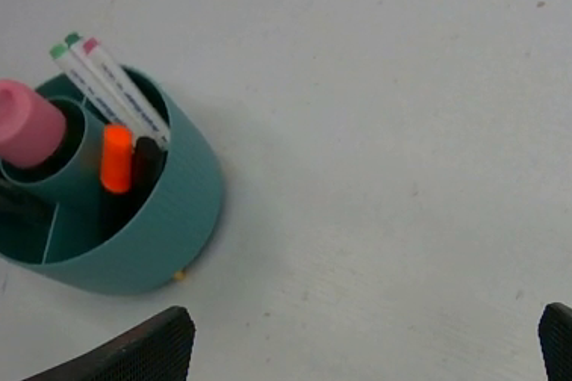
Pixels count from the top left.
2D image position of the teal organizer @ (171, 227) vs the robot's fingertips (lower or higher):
Higher.
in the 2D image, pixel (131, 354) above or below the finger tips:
Below.
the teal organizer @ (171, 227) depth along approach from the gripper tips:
16.7 cm.
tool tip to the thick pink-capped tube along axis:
17.5 cm.
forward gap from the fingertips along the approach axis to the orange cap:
18.3 cm.
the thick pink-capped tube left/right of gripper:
Left.
